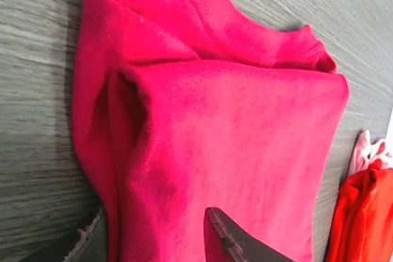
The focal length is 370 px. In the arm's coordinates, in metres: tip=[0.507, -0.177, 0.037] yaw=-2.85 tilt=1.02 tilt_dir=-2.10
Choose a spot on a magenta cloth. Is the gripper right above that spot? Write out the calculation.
Magenta cloth: at (222, 137)
Spot straight below the gripper: (158, 212)
Offset right in the image ~ 0.041 m
Offset up in the image ~ 0.026 m
Image right, in the arm's axes = (cos(yaw), sin(yaw)) = (cos(-2.85), sin(-2.85)) = (-0.958, -0.287)
Image up, in the arm's axes = (-sin(yaw), cos(yaw)) = (0.287, -0.958)
Move = offset right * image right + offset up * image up = 0.041 * (-0.958, -0.287) + 0.026 * (0.287, -0.958) = (-0.032, -0.037) m
New position = tip + move = (0.507, -0.177) + (-0.032, -0.037) = (0.475, -0.214) m
Length of the move = sqrt((-0.032)**2 + (-0.037)**2) = 0.049 m
Lined up (within 0.02 m)? 0.049 >= 0.02, so no
